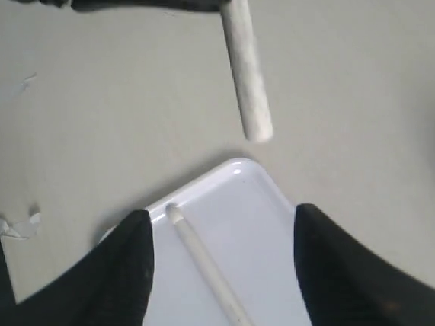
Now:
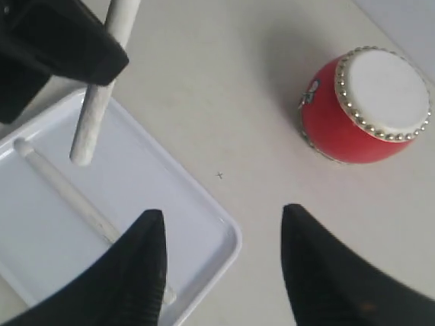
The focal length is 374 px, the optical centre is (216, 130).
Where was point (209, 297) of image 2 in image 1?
out of view
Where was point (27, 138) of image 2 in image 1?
[178, 204]
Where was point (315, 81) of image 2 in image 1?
out of view
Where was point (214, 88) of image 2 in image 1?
[378, 174]
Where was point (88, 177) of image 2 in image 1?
[232, 257]
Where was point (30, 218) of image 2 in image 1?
[170, 294]
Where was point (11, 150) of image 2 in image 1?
[163, 215]
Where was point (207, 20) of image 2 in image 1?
[374, 94]
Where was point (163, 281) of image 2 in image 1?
on the gripper
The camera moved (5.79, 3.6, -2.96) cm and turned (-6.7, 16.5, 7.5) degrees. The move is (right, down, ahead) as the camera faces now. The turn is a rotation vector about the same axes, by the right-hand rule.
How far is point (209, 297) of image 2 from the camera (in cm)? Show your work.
In image 1: out of view, so can't triangulate
Estimated depth: about 39.4 cm
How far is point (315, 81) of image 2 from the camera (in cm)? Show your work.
In image 1: out of view, so can't triangulate
Estimated depth: about 46.1 cm
